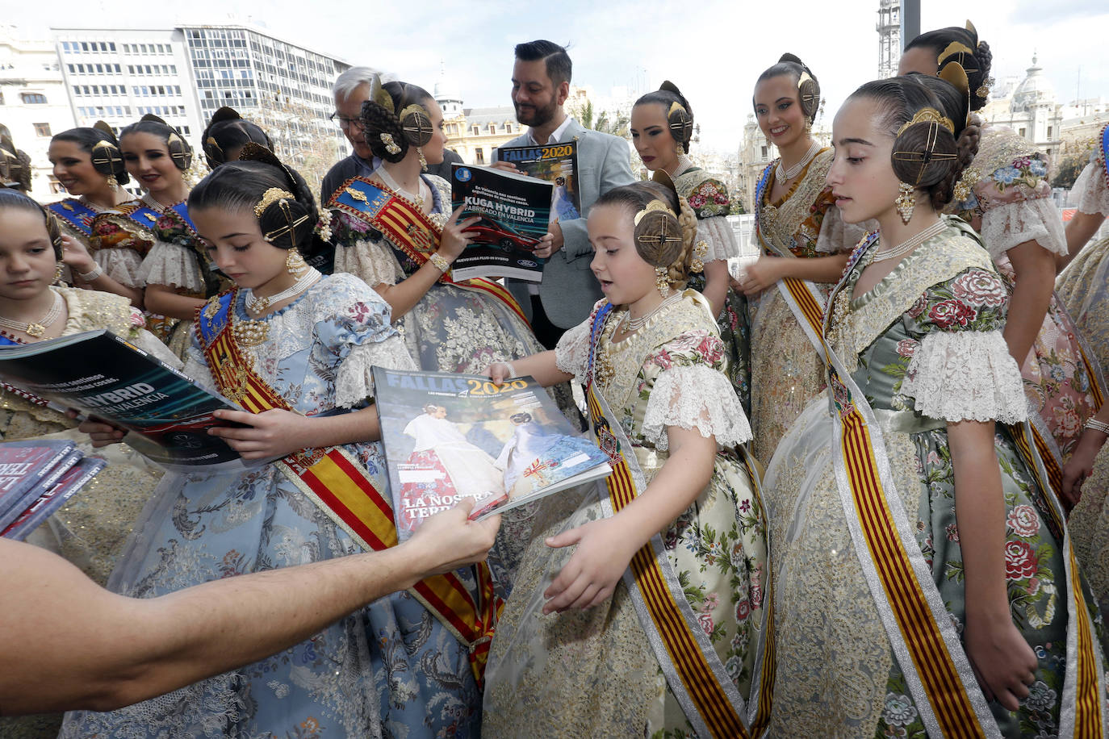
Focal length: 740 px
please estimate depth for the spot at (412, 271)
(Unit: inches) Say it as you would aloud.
forty-seven inches
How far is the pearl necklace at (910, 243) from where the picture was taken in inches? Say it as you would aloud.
thirty-two inches
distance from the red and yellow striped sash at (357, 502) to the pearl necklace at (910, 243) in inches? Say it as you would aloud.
twenty-seven inches
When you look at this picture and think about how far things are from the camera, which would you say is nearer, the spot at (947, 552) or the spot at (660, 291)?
the spot at (947, 552)
